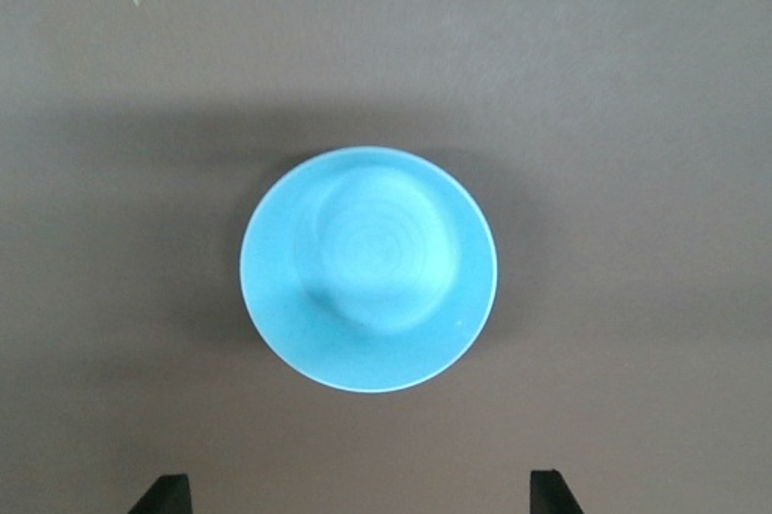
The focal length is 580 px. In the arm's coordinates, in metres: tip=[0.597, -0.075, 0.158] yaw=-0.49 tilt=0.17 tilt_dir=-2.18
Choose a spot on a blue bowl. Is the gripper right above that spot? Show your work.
Blue bowl: at (371, 263)
Going straight down, the gripper lands at: (382, 300)
Gap right in the image ≈ -0.005 m
Gap up in the image ≈ 0.021 m
Image right, in the arm's axes = (cos(yaw), sin(yaw)) = (cos(-0.49), sin(-0.49)) = (0.882, -0.471)
Image up, in the arm's axes = (-sin(yaw), cos(yaw)) = (0.471, 0.882)
Move = gap right × image right + gap up × image up = -0.005 × (0.882, -0.471) + 0.021 × (0.471, 0.882) = (0.005, 0.021) m
Goal = tip + move = (0.597, -0.075) + (0.005, 0.021) = (0.602, -0.054) m
Distance to move = √(0.005² + 0.021²) = 0.022 m
Lined up (within 0.02 m)? 0.022 ≥ 0.02, so no
